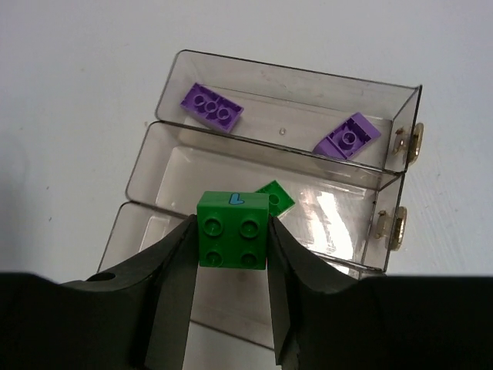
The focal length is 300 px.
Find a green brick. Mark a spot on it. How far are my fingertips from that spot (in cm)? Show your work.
Where the fingertips would meet: at (233, 223), depth ≈ 14.9 cm
Green brick: at (233, 219), depth ≈ 13.1 cm
Ahead = object depth - fingertip depth = 13.1 - 14.9 = -1.8 cm
Right of the fingertips ≈ 0.1 cm
Down from the fingertips ≈ -0.4 cm
Straight-line distance = sqrt(ahead^2 + right^2 + down^2) = sqrt((-1.8)^2 + 0.1^2 + (-0.4)^2) = 1.8 cm
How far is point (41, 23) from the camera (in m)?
0.406
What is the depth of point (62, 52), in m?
0.391
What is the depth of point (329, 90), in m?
0.293
